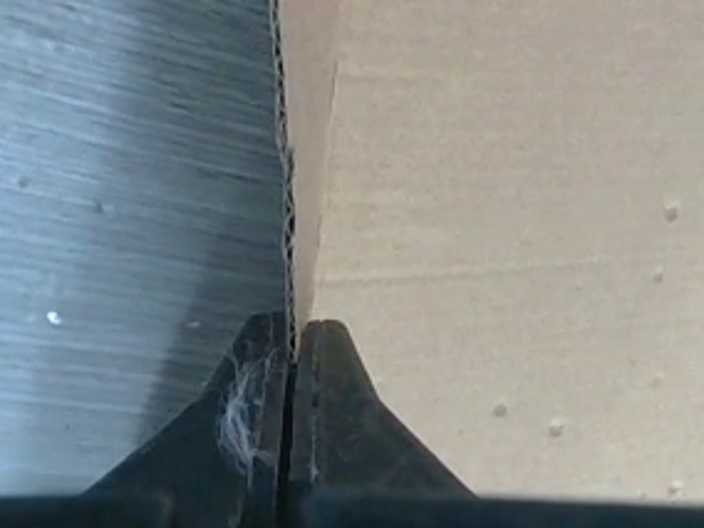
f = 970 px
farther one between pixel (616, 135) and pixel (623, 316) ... Pixel (623, 316)
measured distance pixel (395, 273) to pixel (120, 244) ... 6.7 centimeters
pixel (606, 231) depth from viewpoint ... 25.5 centimeters
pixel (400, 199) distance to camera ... 22.8 centimeters
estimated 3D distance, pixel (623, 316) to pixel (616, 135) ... 6.0 centimeters
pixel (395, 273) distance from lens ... 23.9 centimeters
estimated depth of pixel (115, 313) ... 24.4 centimeters
